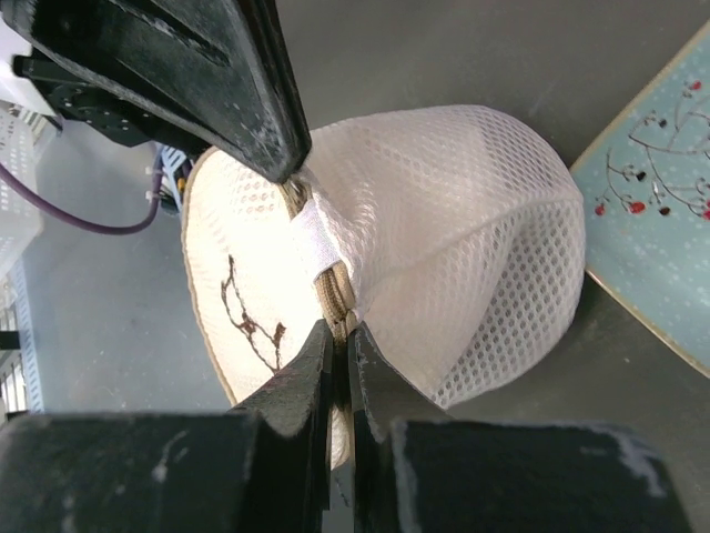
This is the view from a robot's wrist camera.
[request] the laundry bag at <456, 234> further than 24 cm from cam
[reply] Nope.
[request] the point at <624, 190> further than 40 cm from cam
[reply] Nope.
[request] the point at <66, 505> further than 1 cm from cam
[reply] Yep.
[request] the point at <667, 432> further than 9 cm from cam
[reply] Yep.
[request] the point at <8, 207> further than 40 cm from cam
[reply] Yep.
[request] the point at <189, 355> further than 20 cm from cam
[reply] Yep.
